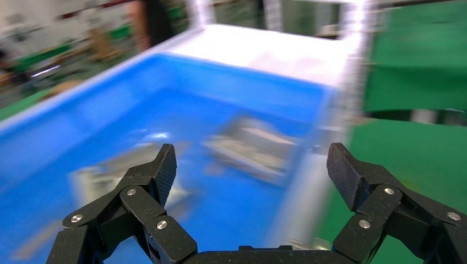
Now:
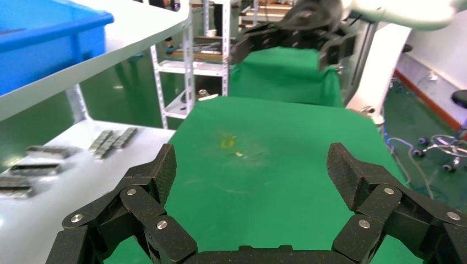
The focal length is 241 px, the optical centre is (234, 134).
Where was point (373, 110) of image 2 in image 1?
out of view
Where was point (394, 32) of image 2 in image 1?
out of view
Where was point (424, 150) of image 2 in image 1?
out of view
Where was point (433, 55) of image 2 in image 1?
out of view
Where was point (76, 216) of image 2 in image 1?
on the gripper
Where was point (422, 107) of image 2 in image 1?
out of view
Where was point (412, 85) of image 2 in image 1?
out of view
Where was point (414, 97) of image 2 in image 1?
out of view
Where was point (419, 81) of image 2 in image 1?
out of view
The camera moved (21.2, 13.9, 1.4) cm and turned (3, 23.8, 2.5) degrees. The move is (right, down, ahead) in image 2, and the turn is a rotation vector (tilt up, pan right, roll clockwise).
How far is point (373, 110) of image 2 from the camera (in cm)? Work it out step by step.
In image 1: out of view, so can't triangulate
Depth ≈ 176.1 cm
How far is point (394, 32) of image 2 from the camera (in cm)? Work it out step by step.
In image 1: out of view, so can't triangulate
Depth ≈ 147.5 cm
